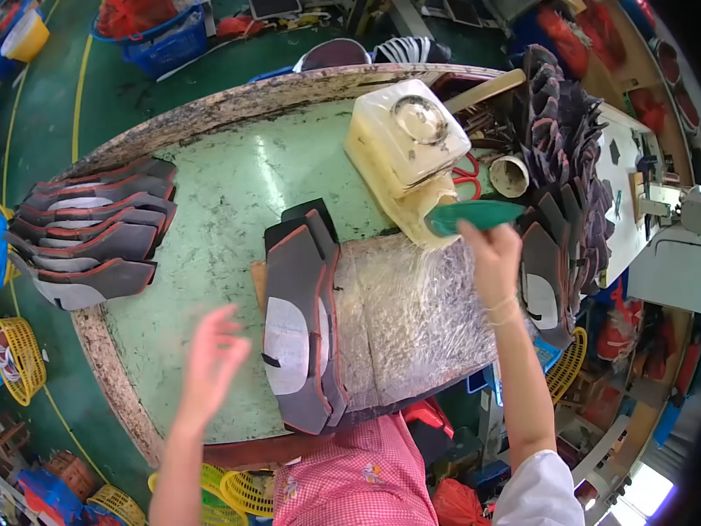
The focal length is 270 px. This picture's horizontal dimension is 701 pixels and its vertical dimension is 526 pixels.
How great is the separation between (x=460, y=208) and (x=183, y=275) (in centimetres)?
39.3

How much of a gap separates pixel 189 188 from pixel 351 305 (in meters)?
0.293

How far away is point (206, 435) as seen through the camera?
37.5cm

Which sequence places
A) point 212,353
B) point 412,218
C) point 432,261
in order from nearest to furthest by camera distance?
point 212,353 → point 412,218 → point 432,261

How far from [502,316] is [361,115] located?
0.937ft

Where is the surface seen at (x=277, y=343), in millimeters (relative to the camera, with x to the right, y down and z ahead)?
(-90, 102, 324)

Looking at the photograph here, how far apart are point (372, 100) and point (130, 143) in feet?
1.070

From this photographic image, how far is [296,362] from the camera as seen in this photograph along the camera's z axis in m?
0.327

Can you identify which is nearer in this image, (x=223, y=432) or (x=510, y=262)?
(x=510, y=262)

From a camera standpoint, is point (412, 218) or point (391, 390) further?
point (391, 390)

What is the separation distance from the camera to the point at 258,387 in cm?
38.9

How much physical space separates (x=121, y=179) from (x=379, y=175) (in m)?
0.382

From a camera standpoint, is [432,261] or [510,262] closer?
[510,262]

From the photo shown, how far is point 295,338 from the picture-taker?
1.079 ft

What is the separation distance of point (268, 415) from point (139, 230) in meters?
0.360

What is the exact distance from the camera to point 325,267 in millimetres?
353

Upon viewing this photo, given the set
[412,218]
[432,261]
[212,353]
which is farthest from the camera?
[432,261]

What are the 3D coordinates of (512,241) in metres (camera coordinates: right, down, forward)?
(0.190, -0.024, 0.277)

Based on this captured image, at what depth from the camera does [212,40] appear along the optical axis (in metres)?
0.837

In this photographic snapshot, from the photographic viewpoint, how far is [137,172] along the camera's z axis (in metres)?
0.298

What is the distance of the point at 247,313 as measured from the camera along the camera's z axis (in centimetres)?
37.5

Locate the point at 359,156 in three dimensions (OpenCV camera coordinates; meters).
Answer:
(0.014, -0.145, 0.354)

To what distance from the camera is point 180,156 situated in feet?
1.075
